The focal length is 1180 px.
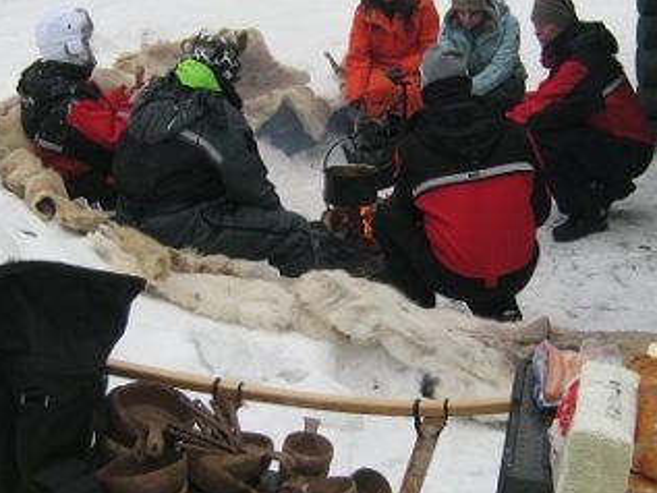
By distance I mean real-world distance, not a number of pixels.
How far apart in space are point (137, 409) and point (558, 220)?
14.4 feet

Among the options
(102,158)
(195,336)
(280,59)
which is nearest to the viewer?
(195,336)

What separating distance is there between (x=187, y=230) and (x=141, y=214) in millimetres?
257

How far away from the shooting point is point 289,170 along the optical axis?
7.68 m

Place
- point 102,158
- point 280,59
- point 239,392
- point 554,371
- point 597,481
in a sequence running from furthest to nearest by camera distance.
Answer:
1. point 280,59
2. point 102,158
3. point 239,392
4. point 554,371
5. point 597,481

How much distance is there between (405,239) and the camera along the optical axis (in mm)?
4971

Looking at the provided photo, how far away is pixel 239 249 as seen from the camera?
5.21m

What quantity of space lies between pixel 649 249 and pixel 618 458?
4519mm

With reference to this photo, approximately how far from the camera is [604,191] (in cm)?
665

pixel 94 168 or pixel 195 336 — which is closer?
pixel 195 336

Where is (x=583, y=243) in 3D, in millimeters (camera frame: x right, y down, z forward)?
(1419, -17, 6573)

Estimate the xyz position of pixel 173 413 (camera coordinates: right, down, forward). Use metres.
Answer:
(-0.40, 0.43, 3.03)

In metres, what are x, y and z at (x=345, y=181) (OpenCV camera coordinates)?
(0.08, -0.32, 5.79)

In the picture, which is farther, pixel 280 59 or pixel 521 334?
pixel 280 59

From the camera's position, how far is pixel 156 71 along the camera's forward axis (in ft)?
25.4

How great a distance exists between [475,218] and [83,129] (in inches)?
80.7

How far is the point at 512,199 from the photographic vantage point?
15.7ft

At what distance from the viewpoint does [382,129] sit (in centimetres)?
699

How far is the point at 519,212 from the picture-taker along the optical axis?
480 centimetres

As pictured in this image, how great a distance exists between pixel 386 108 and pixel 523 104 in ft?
3.22

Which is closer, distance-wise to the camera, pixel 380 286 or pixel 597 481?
pixel 597 481

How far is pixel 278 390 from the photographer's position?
10.2 ft

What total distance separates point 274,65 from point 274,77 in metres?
0.10
